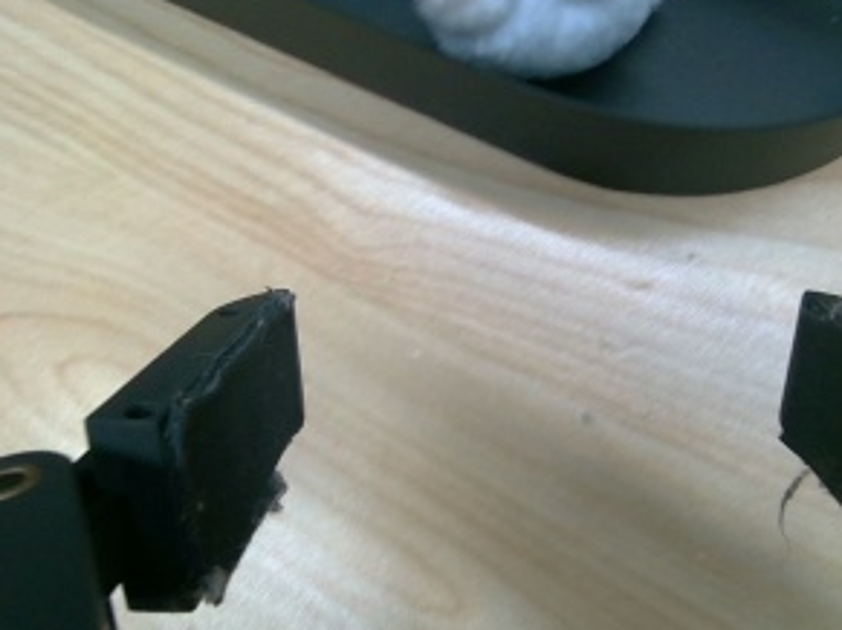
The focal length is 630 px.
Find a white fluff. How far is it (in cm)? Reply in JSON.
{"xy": [536, 1], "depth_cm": 12.3}
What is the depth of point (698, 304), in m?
0.14
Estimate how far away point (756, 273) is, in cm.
14.2
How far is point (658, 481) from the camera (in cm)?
13.0
